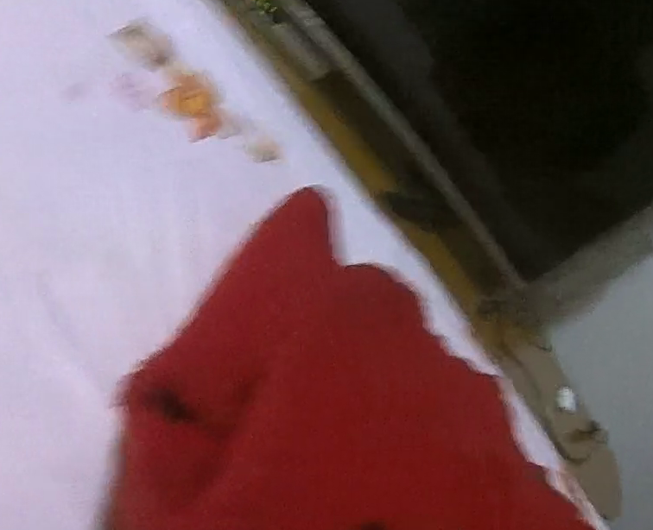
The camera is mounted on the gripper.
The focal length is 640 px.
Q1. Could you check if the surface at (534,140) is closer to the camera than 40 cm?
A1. Nope.

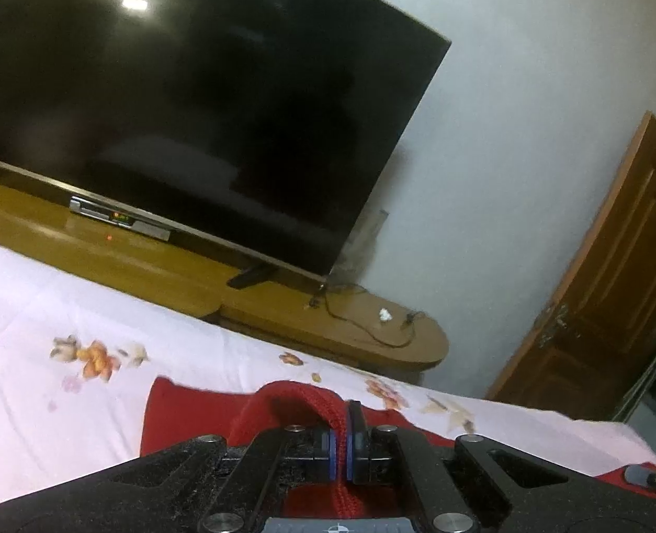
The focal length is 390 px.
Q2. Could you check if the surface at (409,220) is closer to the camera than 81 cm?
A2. Nope.

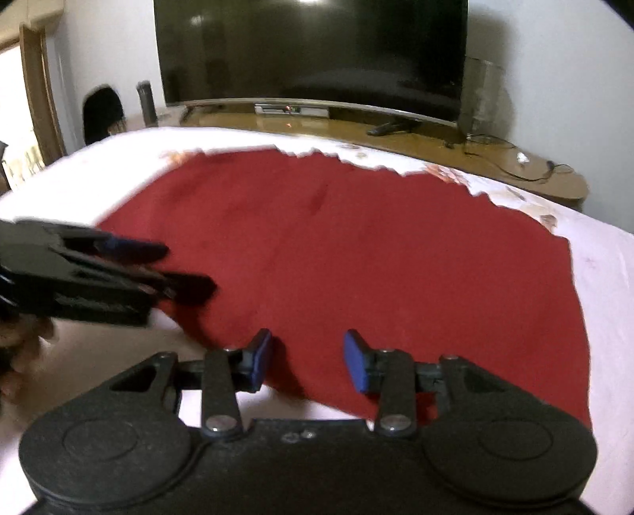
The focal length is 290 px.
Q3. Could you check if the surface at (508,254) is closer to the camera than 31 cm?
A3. Yep.

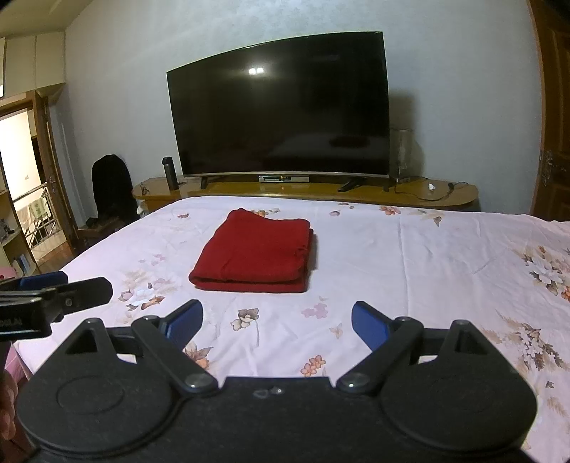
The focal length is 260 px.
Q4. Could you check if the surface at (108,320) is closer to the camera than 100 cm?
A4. Yep.

